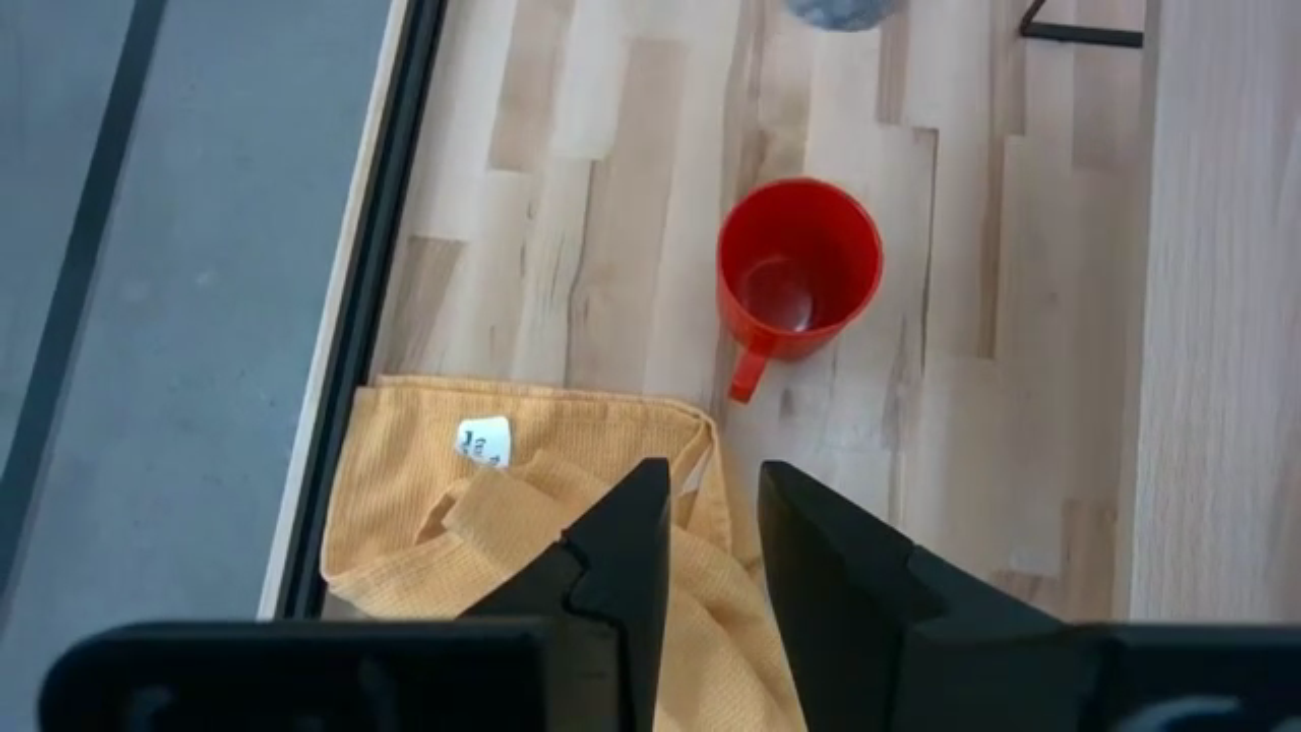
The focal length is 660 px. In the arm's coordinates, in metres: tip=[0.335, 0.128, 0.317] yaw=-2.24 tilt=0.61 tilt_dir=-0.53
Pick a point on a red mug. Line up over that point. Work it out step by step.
Red mug: at (801, 261)
Where the gripper would land: (724, 528)
Gap right in the picture ≈ 0.054 m
Gap up in the picture ≈ 0.166 m
Picture right, in the arm's axes = (cos(yaw), sin(yaw)) = (cos(-2.24), sin(-2.24)) = (-0.620, -0.784)
Picture up, in the arm's axes = (-sin(yaw), cos(yaw)) = (0.784, -0.620)
Move = gap right · picture right + gap up · picture up = 0.054 · (-0.620, -0.784) + 0.166 · (0.784, -0.620) = (0.097, -0.145) m
Goal = tip + move = (0.335, 0.128) + (0.097, -0.145) = (0.432, -0.017) m
Distance to move = √(0.097² + (-0.145)²) = 0.174 m
Lined up already (within 0.02 m)? 0.174 ≥ 0.02, so no
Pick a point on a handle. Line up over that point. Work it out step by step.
Handle: at (753, 364)
Where the gripper would land: (724, 528)
Gap right in the picture ≈ 0.019 m
Gap up in the picture ≈ 0.092 m
Picture right, in the arm's axes = (cos(yaw), sin(yaw)) = (cos(-2.24), sin(-2.24)) = (-0.620, -0.784)
Picture up, in the arm's axes = (-sin(yaw), cos(yaw)) = (0.784, -0.620)
Move = gap right · picture right + gap up · picture up = 0.019 · (-0.620, -0.784) + 0.092 · (0.784, -0.620) = (0.060, -0.072) m
Goal = tip + move = (0.335, 0.128) + (0.060, -0.072) = (0.395, 0.056) m
Distance to move = √(0.060² + (-0.072)²) = 0.094 m
Lined up already (within 0.02 m)? 0.094 ≥ 0.02, so no
